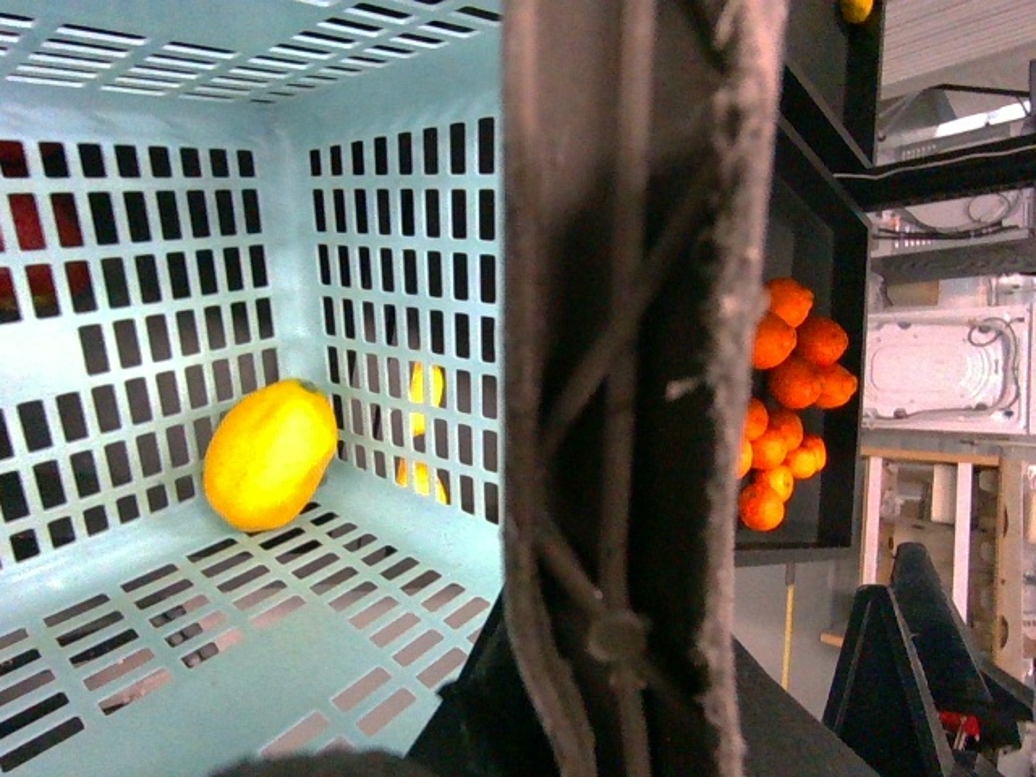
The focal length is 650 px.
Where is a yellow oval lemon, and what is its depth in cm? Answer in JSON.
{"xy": [271, 455], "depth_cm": 30.5}
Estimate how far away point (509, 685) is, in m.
0.061
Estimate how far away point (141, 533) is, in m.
0.302
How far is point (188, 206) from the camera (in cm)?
29.2
